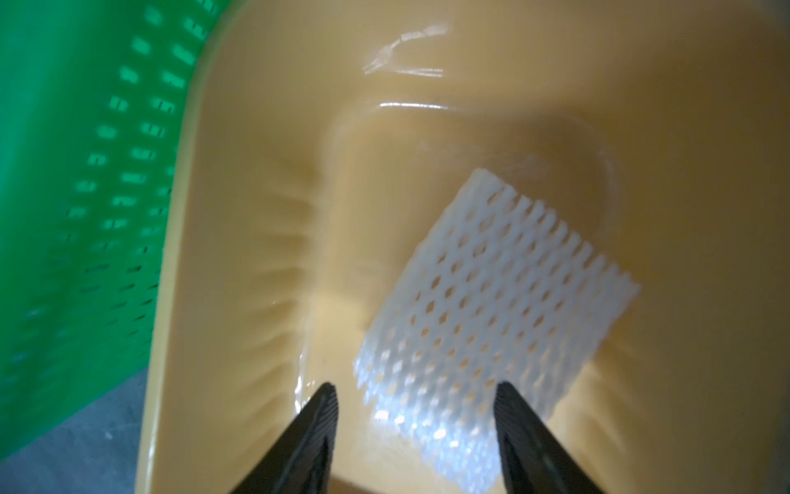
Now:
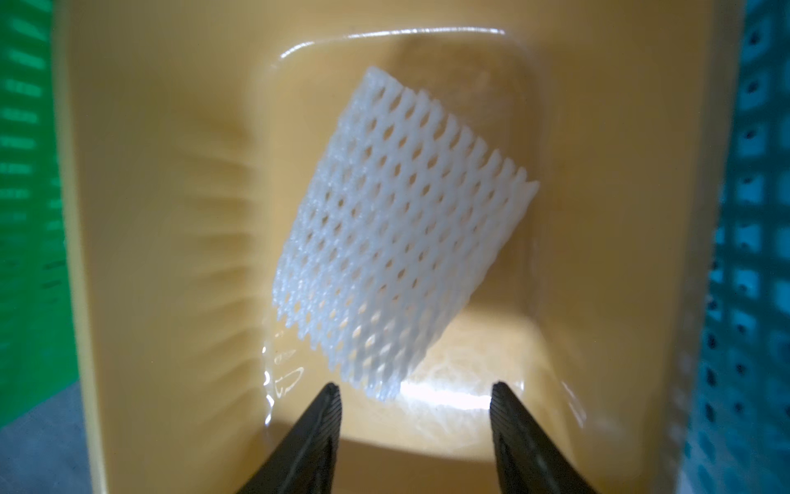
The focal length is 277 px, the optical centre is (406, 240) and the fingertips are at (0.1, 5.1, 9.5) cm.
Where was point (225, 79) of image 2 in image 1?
[313, 127]
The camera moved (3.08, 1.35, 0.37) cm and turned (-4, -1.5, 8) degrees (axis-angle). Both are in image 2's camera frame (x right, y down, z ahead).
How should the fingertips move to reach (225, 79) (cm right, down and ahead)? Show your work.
Match in image 1: (313, 127)
Lens distortion: small
Corrected for the turn = (313, 127) rotated by (4, 1.5, -8) degrees = (302, 119)
Parallax in x = 302 - 225 = 77 px
Pixels from centre = 302 - 406 = -104 px
Depth = (focal length * move right - pixels from centre * move ahead) / parallax = (277 * 3.08 - (-104) * 0.37) / 77 = (853.16 - (-38.48)) / 77 = 891.64 / 77 = 11.6 cm
Right of the camera ~ -7.7 cm
Down from the camera ~ -6.3 cm
Offset = (right, down, depth) - fingertips = (-7.7, -6.3, 11.6) - (0.1, 5.1, 9.5) = (-7.8, -11.4, 2.1) cm
Between the fingers? no
